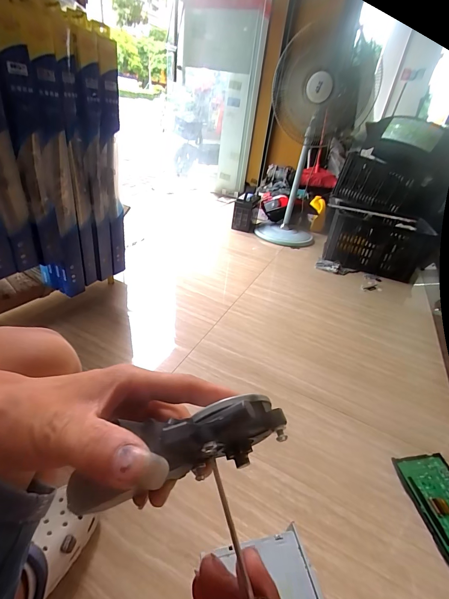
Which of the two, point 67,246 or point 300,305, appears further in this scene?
point 300,305

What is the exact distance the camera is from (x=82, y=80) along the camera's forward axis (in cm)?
68.2

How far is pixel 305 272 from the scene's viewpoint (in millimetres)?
1502

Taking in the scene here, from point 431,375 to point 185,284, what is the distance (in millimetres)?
967

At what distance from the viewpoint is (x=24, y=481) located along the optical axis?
10.27 inches

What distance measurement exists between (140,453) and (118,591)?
1.752 ft

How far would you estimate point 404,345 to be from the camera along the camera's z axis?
3.540 ft

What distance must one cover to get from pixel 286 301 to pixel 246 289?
18.1 centimetres

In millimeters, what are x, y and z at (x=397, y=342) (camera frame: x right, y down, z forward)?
(646, 162, 1088)

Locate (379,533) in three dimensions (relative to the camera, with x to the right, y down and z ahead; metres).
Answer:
(0.297, 0.448, 0.557)

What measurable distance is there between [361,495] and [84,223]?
1.007 meters

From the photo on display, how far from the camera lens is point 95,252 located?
38.15 inches

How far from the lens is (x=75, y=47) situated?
630 mm

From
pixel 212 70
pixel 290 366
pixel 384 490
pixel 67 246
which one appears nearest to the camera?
pixel 384 490

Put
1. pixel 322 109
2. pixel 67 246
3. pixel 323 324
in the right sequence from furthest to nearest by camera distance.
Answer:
1. pixel 322 109
2. pixel 323 324
3. pixel 67 246

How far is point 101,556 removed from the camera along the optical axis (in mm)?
497

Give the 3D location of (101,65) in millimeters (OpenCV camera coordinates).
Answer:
(-289, -551, 687)

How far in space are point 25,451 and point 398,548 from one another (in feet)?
2.276

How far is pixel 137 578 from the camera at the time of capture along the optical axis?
0.481 metres

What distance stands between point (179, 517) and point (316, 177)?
7.282 ft

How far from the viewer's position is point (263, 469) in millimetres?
640

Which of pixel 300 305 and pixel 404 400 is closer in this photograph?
pixel 404 400

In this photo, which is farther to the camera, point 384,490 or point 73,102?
point 73,102
